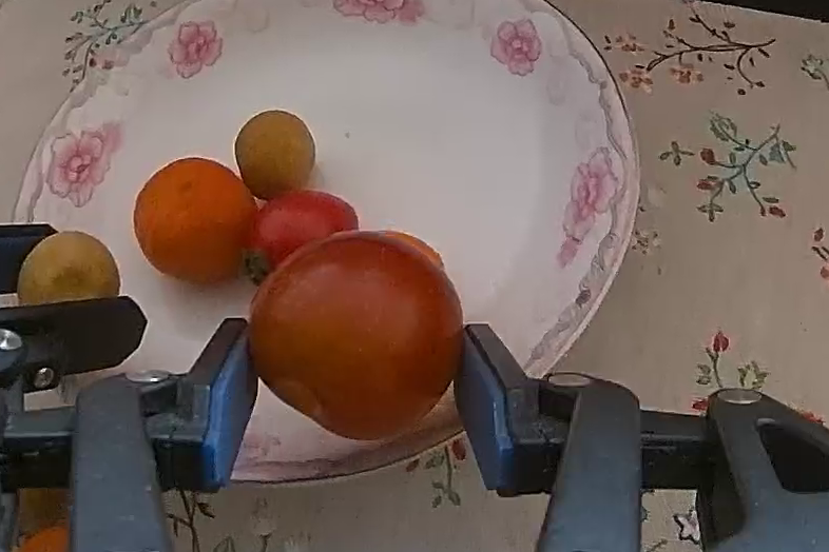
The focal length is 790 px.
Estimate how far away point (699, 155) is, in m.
0.227
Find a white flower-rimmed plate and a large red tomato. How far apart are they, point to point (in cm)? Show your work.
White flower-rimmed plate: at (470, 123), depth ≈ 24.4 cm
Large red tomato: at (353, 322), depth ≈ 12.8 cm
Gap across the image ≈ 5.3 cm
Depth gap = 24.4 - 12.8 = 11.6 cm
Straight-line distance = √(gap across the image² + depth gap²) = √(5.3² + 11.6²) = 12.8 cm
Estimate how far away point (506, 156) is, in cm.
23.3
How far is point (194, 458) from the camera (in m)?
0.095
